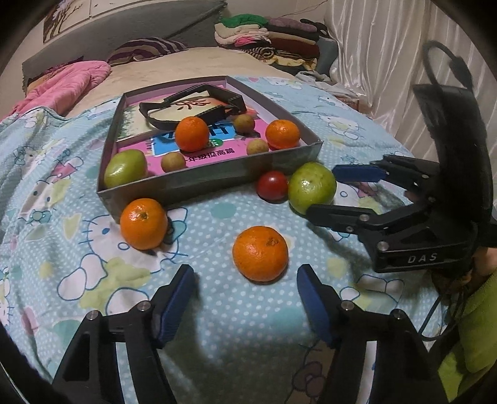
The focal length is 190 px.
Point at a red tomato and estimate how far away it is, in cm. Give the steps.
Location: (273, 184)
Edges: (272, 171), (272, 201)
Apparent size = 201 - 171 = 30 px
True size ≈ 2.8 cm
Depth = focal length * true size / apparent size = 190 * 2.8 / 30 = 17.7 cm
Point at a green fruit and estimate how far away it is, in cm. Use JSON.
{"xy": [313, 184], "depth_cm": 15.0}
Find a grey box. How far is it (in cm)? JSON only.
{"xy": [170, 188], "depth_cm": 14.5}
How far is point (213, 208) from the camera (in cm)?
16.1
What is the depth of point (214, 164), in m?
0.145
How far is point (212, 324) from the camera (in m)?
0.104
